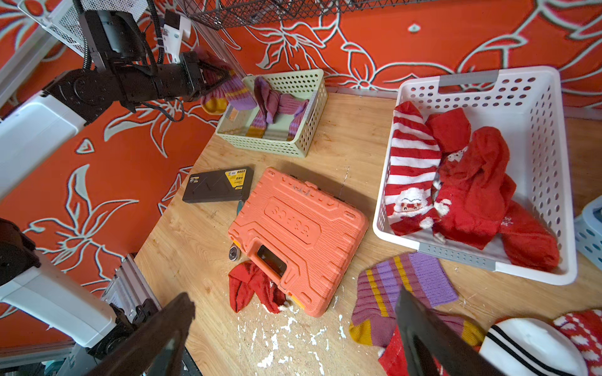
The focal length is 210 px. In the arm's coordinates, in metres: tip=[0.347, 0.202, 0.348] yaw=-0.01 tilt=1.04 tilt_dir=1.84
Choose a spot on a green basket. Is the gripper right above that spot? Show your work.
Green basket: pixel (293, 148)
Spot straight below the gripper: (376, 310)
Error right in the image ≈ -0.130 m
Error up in the image ≈ 0.322 m
Image right, in the arm's axes = (cos(yaw), sin(yaw)) = (cos(-0.01), sin(-0.01)) = (1.000, -0.010)
Image up, in the arm's axes = (-sin(yaw), cos(yaw)) = (0.010, 1.000)
Move = error right × image right + error up × image up = -0.130 × (1.000, -0.010) + 0.322 × (0.010, 1.000) = (-0.127, 0.323) m
New position = tip + move = (0.347, 0.202) + (-0.127, 0.323) = (0.220, 0.525) m
Length of the move = √((-0.127)² + 0.323²) = 0.347 m
Lined up (within 0.02 m)? 0.347 ≥ 0.02, so no
